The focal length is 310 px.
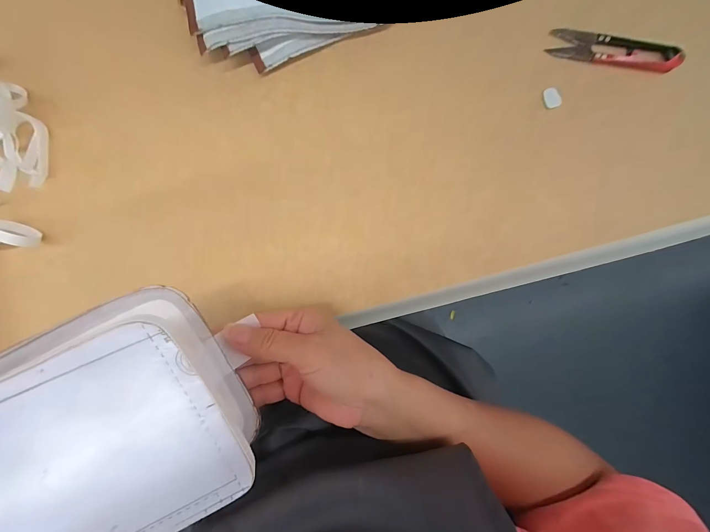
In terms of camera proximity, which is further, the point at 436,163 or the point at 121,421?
the point at 436,163

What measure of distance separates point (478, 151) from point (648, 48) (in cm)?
15.6

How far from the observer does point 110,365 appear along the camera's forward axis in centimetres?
14.9

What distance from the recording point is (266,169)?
0.29m

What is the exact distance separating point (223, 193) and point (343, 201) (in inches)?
4.47

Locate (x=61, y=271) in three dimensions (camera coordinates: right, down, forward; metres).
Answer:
(-0.286, 0.005, 0.299)

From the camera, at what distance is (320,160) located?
0.936 ft

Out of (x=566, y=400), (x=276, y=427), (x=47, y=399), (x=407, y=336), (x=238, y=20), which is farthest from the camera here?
(x=566, y=400)

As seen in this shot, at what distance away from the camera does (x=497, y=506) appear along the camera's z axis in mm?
171

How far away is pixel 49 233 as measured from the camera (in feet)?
0.98

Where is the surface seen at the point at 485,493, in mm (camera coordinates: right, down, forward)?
(76, 131, 178)

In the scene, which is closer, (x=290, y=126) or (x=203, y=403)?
(x=203, y=403)

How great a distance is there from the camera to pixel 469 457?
0.20 m

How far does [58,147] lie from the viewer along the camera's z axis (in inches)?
11.58

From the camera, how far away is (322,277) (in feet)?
0.94

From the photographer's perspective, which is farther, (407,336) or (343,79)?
(407,336)

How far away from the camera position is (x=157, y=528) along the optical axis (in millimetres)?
166

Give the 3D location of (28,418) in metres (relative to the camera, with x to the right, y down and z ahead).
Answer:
(-0.153, 0.072, 0.144)

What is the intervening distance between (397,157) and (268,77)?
0.456 ft

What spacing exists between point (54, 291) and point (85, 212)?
8.3cm

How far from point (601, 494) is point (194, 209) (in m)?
0.41

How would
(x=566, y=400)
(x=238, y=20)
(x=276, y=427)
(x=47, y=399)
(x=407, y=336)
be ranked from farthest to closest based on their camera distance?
(x=566, y=400) > (x=407, y=336) > (x=276, y=427) > (x=238, y=20) > (x=47, y=399)

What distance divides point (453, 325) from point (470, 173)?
2.687ft
